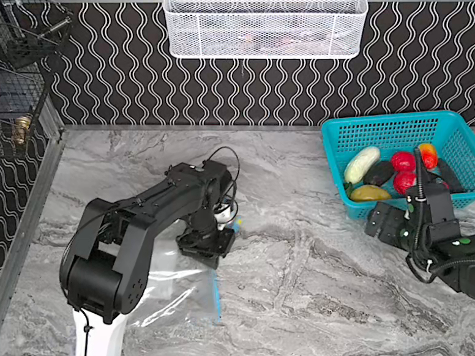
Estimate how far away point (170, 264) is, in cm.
97.6
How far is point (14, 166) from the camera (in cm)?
107.2
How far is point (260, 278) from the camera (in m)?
0.960
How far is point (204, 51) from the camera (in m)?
0.925
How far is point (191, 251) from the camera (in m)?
0.885
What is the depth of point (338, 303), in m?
0.927
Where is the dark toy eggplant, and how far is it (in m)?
(378, 174), 1.082 m
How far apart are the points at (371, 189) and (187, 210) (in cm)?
50.6
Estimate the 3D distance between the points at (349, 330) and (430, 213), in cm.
33.0
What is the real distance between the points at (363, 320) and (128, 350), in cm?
45.9
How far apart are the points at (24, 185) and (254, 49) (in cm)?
66.4
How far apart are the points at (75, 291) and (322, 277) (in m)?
0.542
